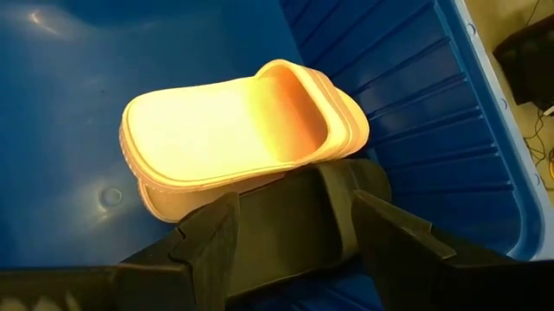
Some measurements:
Operator: Quick sanity check: is the black slide at (299,220) closer than 3.4 inches to the end effector tips?
Robot: no
